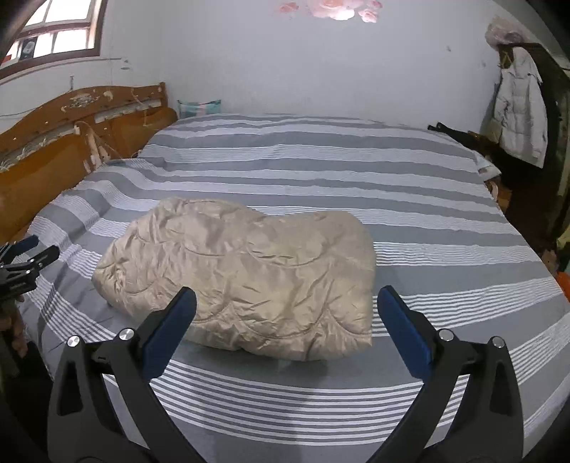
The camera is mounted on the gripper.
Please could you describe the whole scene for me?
A shiny beige quilted garment lies partly bundled on a bed with a grey and white striped cover, with two dark gripper fingers in front of it. A wooden headboard and part of a window are on the left, and a pale wall is behind the bed. Clothes, including a white one, hang on the right.

Camera distance of the point at (179, 139) in m?
It's about 1.133 m away.

Find the depth of the jacket @ (242, 274). (Unit: m)
It's roughly 0.259 m from the lens.

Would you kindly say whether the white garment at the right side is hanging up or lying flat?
Hanging up

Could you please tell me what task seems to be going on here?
Folding a jacket on a bed

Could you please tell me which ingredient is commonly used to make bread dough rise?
Yeast

